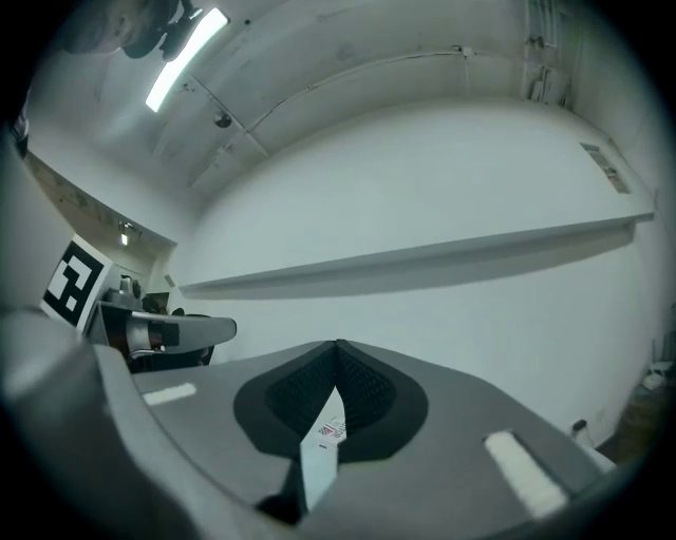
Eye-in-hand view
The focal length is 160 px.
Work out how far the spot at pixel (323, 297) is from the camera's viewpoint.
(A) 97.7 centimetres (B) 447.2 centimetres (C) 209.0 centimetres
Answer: A
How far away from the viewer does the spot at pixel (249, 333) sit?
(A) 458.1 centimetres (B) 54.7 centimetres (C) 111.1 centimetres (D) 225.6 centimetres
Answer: C
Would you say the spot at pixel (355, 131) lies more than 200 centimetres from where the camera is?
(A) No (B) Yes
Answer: A
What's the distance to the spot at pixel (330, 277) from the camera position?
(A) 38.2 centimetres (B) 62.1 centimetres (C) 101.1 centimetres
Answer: C
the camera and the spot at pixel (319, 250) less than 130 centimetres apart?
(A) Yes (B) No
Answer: A
